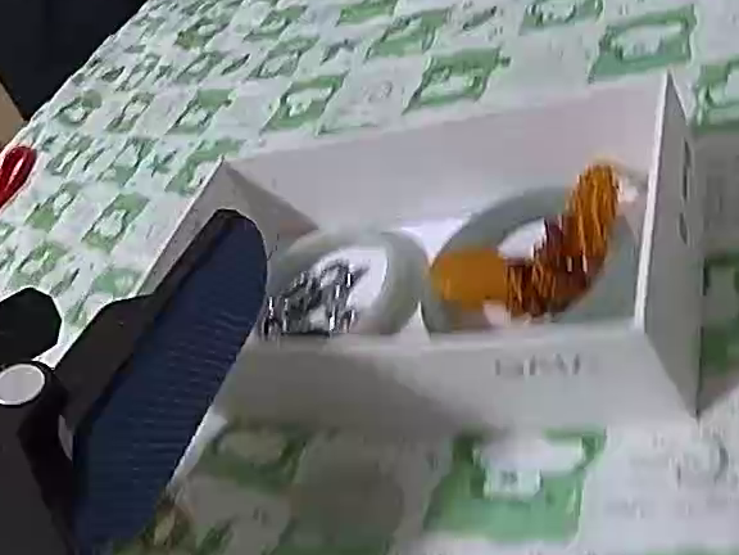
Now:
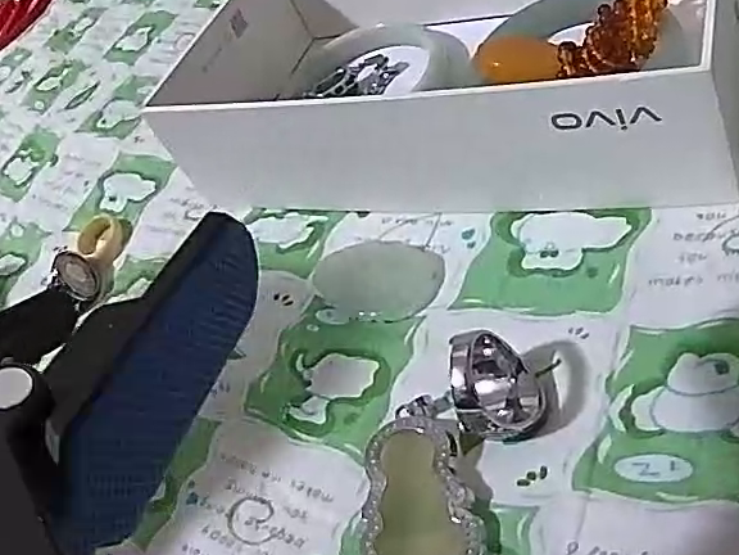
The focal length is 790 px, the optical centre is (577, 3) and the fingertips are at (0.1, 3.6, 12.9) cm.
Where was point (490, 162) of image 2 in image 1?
[447, 392]
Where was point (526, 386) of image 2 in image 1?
out of view
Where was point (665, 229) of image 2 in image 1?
[620, 454]
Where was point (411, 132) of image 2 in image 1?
[369, 370]
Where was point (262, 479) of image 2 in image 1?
out of view
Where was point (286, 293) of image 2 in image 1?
[265, 511]
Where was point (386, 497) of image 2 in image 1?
out of view
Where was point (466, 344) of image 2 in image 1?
out of view
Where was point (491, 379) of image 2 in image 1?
out of view
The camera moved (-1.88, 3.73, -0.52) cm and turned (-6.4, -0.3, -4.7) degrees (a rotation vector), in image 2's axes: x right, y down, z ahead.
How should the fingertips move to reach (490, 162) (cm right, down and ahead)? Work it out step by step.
Same point in image 1: (447, 392)
Lens distortion: too large to triangulate
Depth ≈ 20.2 cm
Right of the camera = (x − centre x) × depth / focal length = (490 − 577) × 20.2 / 790 = -2.2 cm
Down from the camera = (y − centre y) × depth / focal length = (162 − 3) × 20.2 / 790 = 4.1 cm
From the fingertips = (right, down, depth) − fingertips = (-2.2, 4.1, 20.2) − (0.1, 3.6, 12.9) = (-2.3, 0.5, 7.3) cm
If I closed now, would that point be between the fingertips? no
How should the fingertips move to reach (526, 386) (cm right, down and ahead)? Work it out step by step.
Same point in image 1: out of view, so can't triangulate
Depth ≈ 16.2 cm
Right of the camera ≈ -1.1 cm
Down from the camera ≈ 8.6 cm
From the fingertips = (right, down, depth) − fingertips = (-1.1, 8.6, 16.2) − (0.1, 3.6, 12.9) = (-1.2, 5.0, 3.3) cm
If I closed now, would that point be between the fingertips? no
